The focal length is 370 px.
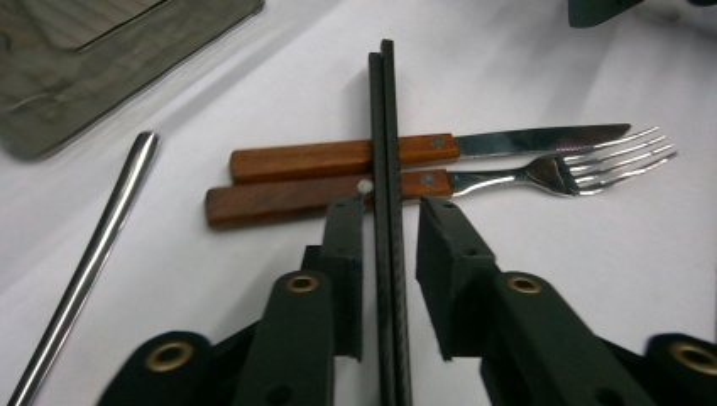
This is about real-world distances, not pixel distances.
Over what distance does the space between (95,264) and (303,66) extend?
131 millimetres

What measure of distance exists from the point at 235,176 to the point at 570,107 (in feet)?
0.58

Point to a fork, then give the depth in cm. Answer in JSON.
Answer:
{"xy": [290, 198], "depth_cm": 14.1}

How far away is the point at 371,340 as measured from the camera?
0.418 ft

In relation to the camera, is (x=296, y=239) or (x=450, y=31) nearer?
(x=296, y=239)

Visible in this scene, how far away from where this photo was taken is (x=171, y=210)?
14.4 cm

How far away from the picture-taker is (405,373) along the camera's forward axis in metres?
0.10

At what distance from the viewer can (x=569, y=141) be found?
0.18 m

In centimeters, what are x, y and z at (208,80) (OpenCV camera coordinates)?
(-7.4, -6.1, 18.1)

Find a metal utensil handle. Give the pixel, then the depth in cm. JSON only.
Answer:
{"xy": [87, 273], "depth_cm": 12.9}

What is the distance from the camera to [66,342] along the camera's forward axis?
118mm

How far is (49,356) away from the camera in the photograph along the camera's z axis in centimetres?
11.5

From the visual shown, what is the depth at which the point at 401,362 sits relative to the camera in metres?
0.11

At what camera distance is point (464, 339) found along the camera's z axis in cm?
7.7

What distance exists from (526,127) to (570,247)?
6.7 cm

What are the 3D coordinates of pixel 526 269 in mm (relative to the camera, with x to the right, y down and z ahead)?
(67, 27, 147)

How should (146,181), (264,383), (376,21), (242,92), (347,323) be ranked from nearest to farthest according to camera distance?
(264,383) → (347,323) → (146,181) → (242,92) → (376,21)

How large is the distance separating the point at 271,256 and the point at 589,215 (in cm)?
13.9

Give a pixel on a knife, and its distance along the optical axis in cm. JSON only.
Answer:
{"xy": [339, 156], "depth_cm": 15.3}

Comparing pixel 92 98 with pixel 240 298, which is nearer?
pixel 240 298
